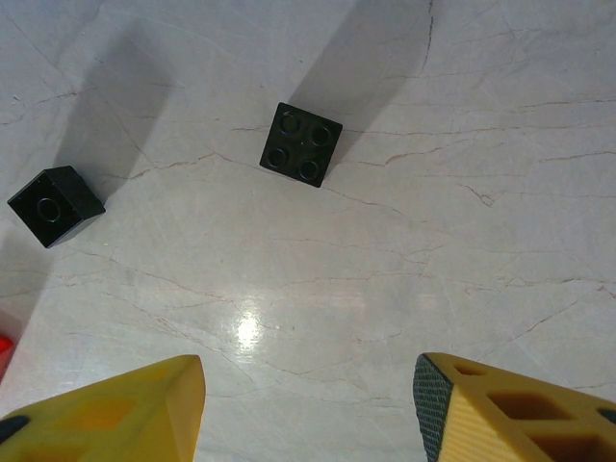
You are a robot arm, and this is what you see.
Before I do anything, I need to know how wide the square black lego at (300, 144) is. 3 centimeters.
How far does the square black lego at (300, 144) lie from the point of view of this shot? 18 centimeters.
